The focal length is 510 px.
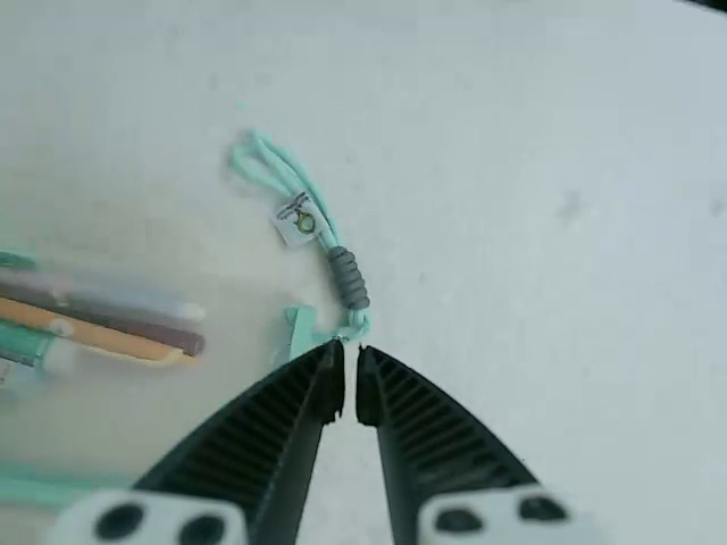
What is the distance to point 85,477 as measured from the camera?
274mm

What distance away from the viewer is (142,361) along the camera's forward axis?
0.937 ft

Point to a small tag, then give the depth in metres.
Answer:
[298,216], 0.312 metres

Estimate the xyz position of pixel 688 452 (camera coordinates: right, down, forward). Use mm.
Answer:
(195, 112, 319)

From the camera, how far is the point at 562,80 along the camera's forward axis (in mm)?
349

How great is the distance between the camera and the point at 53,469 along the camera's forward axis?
27.2cm

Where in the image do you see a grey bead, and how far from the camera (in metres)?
[349, 278], 0.304 metres

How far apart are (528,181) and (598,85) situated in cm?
8.7

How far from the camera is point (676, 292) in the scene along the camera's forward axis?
33.6 centimetres

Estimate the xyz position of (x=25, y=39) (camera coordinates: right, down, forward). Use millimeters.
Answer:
(-211, -141, 307)

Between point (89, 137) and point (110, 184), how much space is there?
1.24 inches

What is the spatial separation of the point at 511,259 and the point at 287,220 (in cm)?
14.3

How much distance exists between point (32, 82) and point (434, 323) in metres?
0.280

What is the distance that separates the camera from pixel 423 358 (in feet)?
1.008

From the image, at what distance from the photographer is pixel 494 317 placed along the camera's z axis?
31.8cm

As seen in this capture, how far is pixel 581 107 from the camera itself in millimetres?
348
